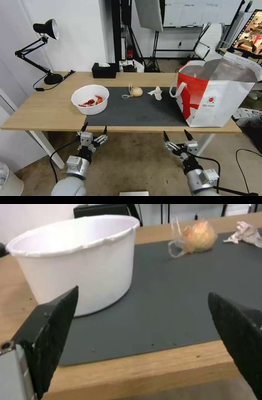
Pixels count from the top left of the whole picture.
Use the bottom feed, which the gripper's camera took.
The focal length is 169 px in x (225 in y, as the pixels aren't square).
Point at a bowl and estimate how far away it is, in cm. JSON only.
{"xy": [77, 262], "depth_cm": 22.6}
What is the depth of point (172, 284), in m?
0.33
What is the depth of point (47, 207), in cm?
72.5
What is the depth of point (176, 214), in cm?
300.7
